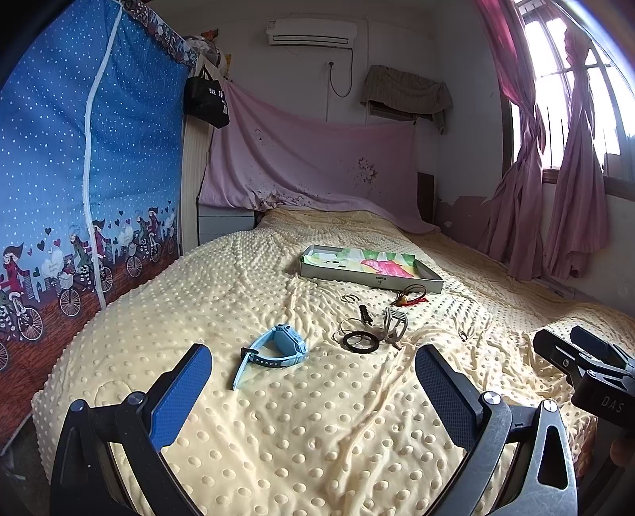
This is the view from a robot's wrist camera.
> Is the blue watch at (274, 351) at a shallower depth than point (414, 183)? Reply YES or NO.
YES
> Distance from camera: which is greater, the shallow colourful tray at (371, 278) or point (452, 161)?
point (452, 161)
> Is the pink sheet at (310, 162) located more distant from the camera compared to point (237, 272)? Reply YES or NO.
YES
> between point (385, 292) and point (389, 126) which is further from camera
point (389, 126)
